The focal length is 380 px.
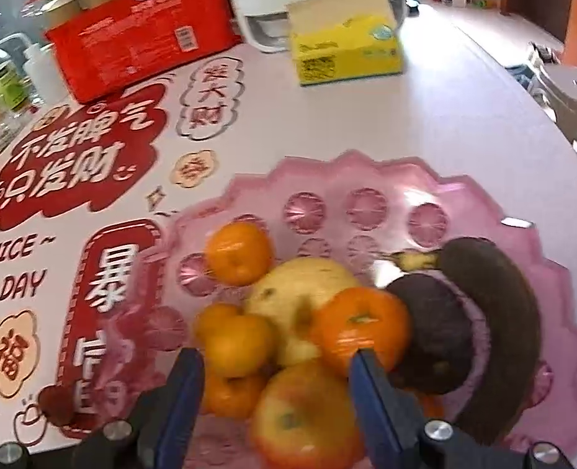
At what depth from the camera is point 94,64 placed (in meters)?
0.500

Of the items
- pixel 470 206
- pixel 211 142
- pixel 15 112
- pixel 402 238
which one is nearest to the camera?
pixel 470 206

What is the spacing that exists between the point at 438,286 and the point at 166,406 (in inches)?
6.28

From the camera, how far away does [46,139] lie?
0.514m

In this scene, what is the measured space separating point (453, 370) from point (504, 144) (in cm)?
28.0

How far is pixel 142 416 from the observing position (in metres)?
0.080

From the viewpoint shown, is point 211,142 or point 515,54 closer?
point 211,142

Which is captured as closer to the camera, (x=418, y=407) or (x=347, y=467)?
(x=418, y=407)

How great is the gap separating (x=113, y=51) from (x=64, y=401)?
0.503 meters

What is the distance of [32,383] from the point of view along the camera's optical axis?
10.03 inches

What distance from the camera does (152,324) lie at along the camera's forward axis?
0.217m

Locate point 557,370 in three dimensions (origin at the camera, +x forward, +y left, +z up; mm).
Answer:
(154, -143, -68)

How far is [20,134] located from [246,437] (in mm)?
672

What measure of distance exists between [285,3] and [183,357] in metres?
0.483

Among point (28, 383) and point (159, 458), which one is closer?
point (159, 458)

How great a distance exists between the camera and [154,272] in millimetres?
227

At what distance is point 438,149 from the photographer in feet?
1.136

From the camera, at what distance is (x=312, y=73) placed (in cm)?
43.0

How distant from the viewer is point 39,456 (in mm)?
63

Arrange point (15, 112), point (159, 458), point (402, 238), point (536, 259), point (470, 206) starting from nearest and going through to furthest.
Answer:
1. point (159, 458)
2. point (536, 259)
3. point (470, 206)
4. point (402, 238)
5. point (15, 112)

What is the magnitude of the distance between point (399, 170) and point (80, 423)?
297 millimetres

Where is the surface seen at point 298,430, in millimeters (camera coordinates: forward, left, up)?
(160, -5, -91)

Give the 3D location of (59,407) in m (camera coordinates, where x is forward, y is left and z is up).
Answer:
(0.218, 0.167, -0.124)
